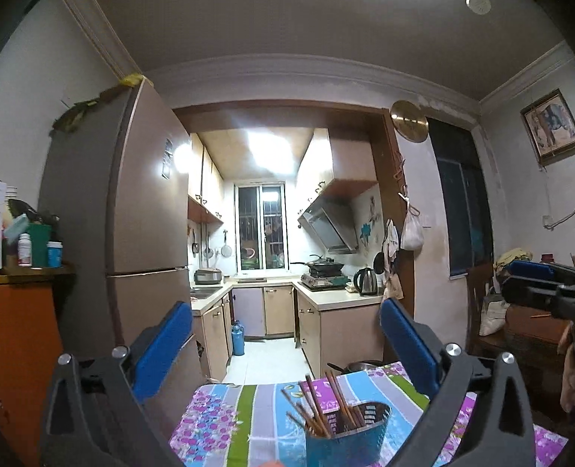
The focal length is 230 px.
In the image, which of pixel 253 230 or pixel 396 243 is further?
pixel 253 230

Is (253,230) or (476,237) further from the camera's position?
(253,230)

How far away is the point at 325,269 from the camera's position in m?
2.134

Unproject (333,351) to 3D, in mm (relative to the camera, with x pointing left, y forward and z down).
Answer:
(-334, 1469, 841)

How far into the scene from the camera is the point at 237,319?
2795mm

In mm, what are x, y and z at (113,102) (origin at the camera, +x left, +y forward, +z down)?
(657, 574, -506)

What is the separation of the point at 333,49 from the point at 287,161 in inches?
68.47

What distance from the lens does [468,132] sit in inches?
64.56

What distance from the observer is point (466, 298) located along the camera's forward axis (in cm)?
132.1

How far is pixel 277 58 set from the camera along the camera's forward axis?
4.262 feet

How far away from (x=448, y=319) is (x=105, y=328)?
193.1 cm

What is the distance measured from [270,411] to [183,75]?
1.939 metres

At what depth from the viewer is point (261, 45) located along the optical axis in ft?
3.841

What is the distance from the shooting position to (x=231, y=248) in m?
3.338

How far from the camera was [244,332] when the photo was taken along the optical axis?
2.794 m

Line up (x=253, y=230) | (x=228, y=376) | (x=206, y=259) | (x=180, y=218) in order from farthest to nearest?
(x=253, y=230) → (x=206, y=259) → (x=228, y=376) → (x=180, y=218)

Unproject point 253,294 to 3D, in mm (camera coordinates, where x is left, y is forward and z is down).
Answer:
(436, 2855, 785)

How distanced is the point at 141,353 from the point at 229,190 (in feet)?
11.609

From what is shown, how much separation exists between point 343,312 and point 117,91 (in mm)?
1768

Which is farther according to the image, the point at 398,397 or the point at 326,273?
the point at 326,273

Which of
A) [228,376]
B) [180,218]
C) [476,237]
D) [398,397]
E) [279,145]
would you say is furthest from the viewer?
[279,145]

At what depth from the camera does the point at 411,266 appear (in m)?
1.299

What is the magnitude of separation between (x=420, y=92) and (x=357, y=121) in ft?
2.433
